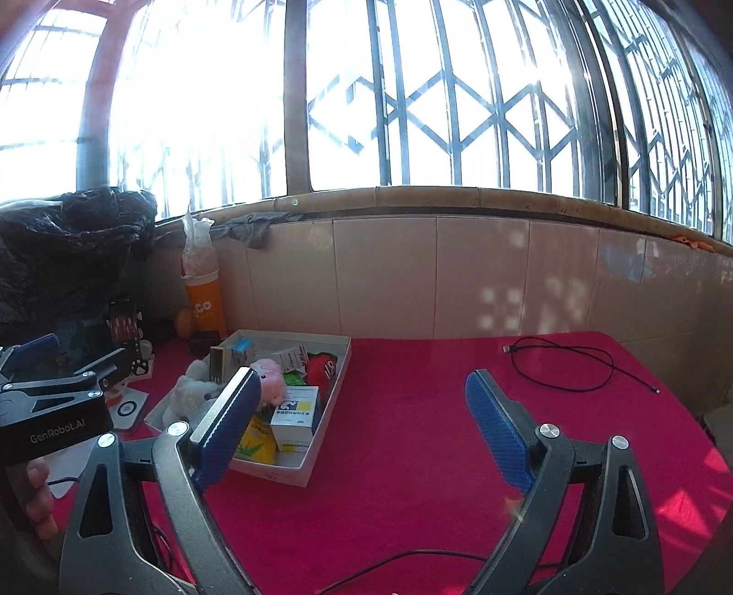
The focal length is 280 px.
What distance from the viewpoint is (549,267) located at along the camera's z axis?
50.3 cm

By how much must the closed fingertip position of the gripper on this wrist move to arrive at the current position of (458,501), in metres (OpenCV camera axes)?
(0.100, 0.179, 0.100)

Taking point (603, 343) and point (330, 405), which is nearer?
point (330, 405)

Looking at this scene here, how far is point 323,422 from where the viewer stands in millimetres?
333

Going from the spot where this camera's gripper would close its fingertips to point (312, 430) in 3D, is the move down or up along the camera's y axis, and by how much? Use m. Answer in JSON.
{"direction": "down", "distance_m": 0.119}

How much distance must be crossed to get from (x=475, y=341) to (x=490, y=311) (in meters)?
0.07

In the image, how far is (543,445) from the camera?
0.06 metres

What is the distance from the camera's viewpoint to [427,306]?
0.56 m

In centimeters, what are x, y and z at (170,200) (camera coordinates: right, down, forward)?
(-65.4, -33.4, 75.5)

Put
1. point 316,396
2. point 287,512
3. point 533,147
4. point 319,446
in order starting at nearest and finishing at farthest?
point 287,512 < point 319,446 < point 316,396 < point 533,147

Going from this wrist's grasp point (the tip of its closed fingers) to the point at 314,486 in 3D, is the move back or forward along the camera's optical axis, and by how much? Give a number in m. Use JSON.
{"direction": "forward", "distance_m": 0.136}

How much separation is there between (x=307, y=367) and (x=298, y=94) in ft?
2.07

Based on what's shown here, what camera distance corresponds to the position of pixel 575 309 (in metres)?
0.52

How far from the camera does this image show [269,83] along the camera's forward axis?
61.3cm

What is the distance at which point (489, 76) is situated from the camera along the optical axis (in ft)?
1.83

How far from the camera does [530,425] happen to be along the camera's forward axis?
72mm

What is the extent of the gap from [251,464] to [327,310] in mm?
378

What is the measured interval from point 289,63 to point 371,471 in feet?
2.88

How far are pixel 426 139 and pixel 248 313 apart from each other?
0.64 metres

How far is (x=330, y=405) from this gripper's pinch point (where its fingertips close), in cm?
26.9

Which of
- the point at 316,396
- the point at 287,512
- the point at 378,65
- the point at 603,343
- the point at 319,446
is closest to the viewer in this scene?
the point at 287,512

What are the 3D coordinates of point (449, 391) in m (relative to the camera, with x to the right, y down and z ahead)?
(0.136, 0.146, 0.416)

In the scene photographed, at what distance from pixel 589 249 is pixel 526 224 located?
0.604 ft

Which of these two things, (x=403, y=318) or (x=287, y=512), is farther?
(x=403, y=318)

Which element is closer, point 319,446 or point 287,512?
point 287,512

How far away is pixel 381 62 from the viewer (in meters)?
0.54

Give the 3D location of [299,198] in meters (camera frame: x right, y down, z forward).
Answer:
(-0.133, -0.209, 0.555)
